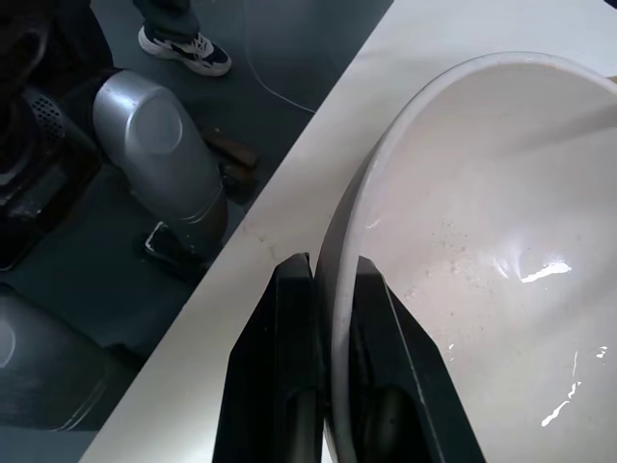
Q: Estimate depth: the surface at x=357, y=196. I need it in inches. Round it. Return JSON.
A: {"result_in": 3}
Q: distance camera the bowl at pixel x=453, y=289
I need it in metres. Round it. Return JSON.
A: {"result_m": 0.14}
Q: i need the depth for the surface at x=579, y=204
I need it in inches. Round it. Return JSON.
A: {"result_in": 5}
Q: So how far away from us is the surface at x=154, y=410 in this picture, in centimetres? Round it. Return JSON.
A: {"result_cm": 22}
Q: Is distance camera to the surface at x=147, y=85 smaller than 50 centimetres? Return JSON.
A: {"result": true}
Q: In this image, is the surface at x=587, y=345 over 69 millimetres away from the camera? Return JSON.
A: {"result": true}
